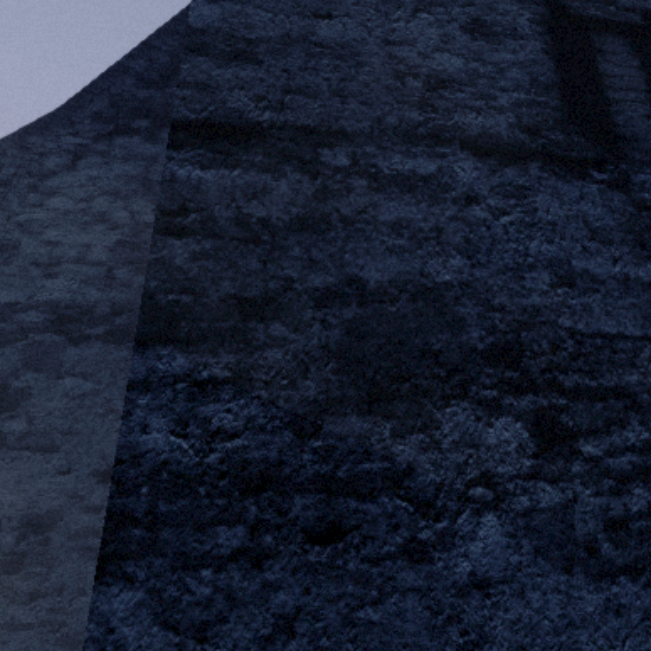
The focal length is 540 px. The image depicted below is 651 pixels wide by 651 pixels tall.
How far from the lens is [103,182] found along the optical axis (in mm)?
4543

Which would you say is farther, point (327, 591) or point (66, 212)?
point (66, 212)

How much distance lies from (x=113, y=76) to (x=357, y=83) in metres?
3.88

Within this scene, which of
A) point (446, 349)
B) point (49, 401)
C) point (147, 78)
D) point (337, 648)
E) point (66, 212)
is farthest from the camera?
point (147, 78)

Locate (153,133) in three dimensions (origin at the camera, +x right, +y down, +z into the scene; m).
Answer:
(-1.45, -1.66, 4.75)

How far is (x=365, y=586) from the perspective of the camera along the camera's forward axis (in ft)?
4.34

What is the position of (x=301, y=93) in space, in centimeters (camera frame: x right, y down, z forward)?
(-8, -81, 183)

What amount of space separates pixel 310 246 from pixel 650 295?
1126 mm

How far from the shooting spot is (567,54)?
2.02m

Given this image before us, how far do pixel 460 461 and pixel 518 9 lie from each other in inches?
74.4

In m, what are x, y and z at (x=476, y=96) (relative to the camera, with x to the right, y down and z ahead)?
(0.57, -0.86, 1.90)

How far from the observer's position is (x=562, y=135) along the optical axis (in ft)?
6.12

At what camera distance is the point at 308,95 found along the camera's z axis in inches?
72.1

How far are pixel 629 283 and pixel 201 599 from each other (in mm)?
1516

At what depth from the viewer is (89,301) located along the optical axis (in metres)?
4.19

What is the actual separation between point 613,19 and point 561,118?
2.37ft

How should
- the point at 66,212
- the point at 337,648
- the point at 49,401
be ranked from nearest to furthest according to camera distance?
the point at 337,648
the point at 49,401
the point at 66,212

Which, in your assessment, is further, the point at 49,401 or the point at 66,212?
the point at 66,212

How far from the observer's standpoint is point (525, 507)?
1401mm

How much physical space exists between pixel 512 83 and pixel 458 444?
4.59 ft

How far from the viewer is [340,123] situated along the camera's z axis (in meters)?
1.80

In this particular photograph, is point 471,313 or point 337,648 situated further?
point 471,313

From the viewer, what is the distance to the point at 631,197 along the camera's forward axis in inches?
70.4
